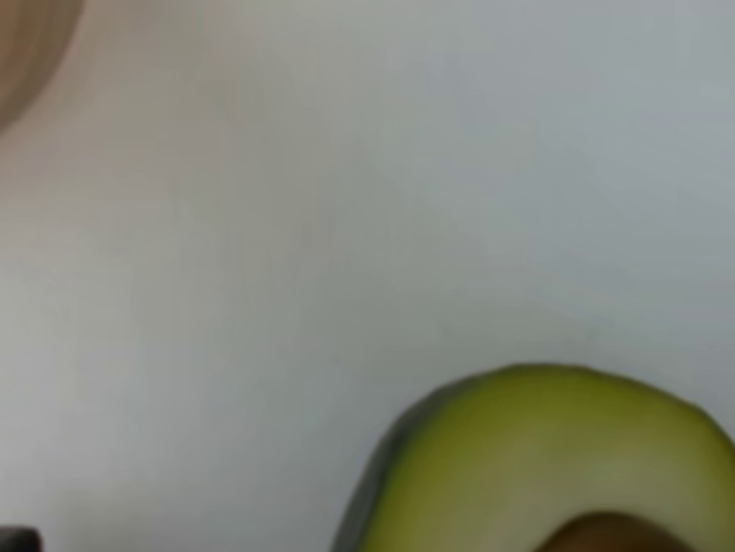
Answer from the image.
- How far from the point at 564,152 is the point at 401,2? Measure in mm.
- 32 mm or so.
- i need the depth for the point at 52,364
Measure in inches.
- 5.4 in, roughly.
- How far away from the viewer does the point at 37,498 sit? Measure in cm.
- The camera is 13.5 cm from the point at 37,498.
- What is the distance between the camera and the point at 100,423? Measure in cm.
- Looks like 13.7 cm.
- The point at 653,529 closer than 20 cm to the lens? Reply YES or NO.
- YES.
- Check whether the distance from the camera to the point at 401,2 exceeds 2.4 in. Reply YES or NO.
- YES.
